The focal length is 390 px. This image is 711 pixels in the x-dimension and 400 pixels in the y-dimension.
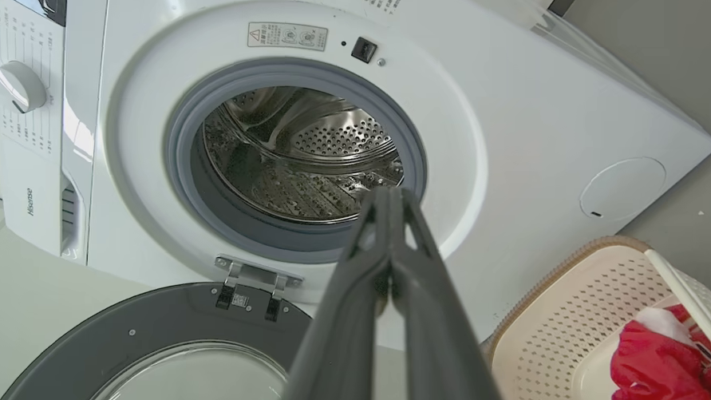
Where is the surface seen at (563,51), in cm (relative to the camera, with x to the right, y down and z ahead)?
(21.4, -15.3, 38.4)

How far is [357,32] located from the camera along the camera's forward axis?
0.398 metres

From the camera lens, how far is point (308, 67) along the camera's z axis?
16.84 inches

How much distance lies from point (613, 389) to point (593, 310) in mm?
110

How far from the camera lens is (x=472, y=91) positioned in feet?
1.367

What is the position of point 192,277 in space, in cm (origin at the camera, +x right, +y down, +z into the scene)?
(-26.0, 12.3, 65.6)

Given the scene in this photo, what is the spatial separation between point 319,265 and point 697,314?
0.489 meters

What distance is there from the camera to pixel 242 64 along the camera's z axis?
430mm

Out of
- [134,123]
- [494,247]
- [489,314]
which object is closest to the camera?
[134,123]

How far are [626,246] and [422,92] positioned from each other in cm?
28.9

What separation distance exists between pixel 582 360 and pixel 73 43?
2.517ft

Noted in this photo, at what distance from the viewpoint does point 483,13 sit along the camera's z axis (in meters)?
0.361

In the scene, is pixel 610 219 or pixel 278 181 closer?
pixel 610 219

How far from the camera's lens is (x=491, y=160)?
18.81 inches

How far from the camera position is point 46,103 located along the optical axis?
1.561 feet

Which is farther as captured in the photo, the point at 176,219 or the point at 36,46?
the point at 176,219

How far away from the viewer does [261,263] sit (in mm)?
655

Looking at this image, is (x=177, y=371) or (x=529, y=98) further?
(x=177, y=371)

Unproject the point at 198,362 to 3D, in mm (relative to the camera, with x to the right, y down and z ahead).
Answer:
(-211, 218, 555)

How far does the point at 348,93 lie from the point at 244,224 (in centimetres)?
29.0

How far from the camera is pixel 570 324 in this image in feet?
1.791

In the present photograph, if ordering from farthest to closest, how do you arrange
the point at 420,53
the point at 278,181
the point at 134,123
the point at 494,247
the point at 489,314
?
1. the point at 278,181
2. the point at 489,314
3. the point at 494,247
4. the point at 134,123
5. the point at 420,53
